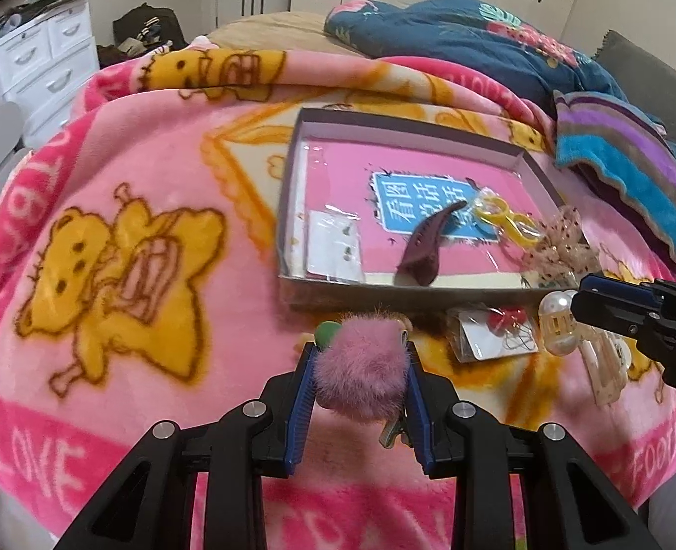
The pink pom-pom clip at pixel (361, 367) lies at a distance from the carded red earrings at pixel (498, 328) of about 15.2 cm.
In camera coordinates, the carded red earrings at pixel (498, 328) has a depth of 20.0 cm.
Relative to the camera, the pink pom-pom clip at pixel (361, 367) sits at a depth of 9.6 cm.
The distance of the spot at (411, 231) from the spot at (168, 367) is about 21.8 cm.
Between the spot at (411, 231) and the spot at (168, 367), the greater distance from the camera belongs to the spot at (411, 231).
The estimated depth of the spot at (433, 278) from the camera is 21.8 cm.
The spot at (535, 452) appears at a camera distance of 5.8 cm.
